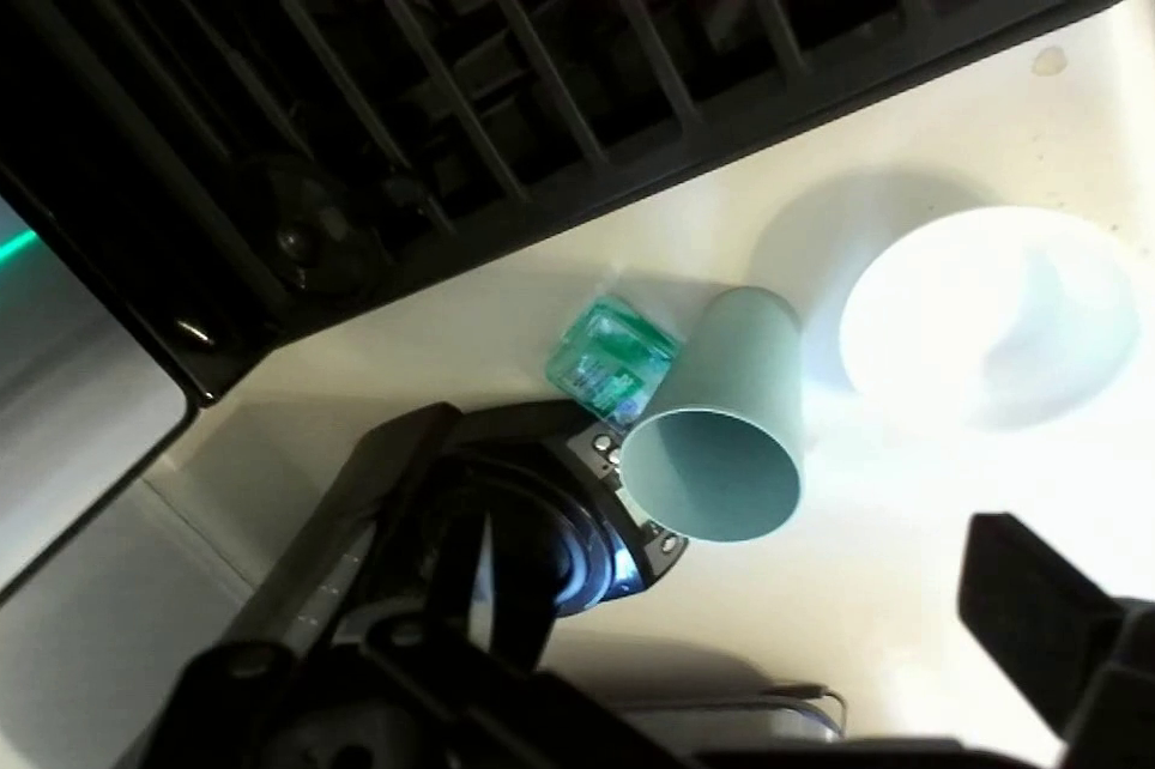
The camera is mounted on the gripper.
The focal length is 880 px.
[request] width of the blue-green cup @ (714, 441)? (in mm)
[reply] Just about 74 mm.
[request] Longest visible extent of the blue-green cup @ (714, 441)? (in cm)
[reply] Looks like 13.2 cm.
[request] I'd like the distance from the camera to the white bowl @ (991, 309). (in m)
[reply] Close to 0.449 m.
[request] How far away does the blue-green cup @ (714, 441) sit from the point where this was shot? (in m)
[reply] Somewhere near 0.490 m.
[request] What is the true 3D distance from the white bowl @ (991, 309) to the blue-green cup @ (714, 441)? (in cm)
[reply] roughly 15.6 cm
